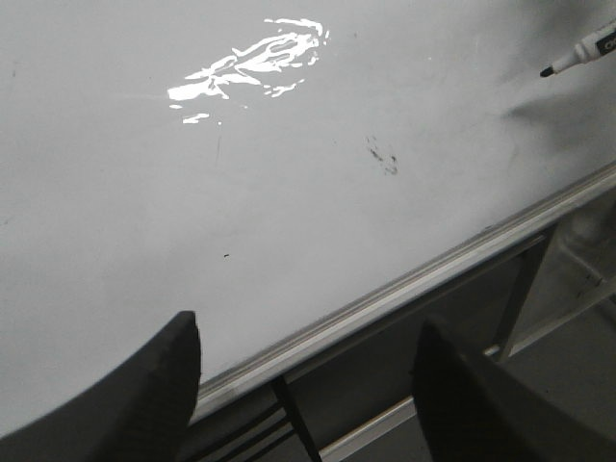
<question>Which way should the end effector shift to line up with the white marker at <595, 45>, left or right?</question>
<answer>Right</answer>
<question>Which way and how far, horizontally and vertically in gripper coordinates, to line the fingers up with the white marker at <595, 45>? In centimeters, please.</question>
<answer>15.3 cm right, then 6.5 cm up</answer>
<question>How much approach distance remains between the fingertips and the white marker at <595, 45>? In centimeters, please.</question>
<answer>16.6 cm</answer>
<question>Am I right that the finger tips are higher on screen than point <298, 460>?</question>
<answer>Yes</answer>
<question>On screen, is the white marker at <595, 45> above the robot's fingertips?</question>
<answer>Yes</answer>
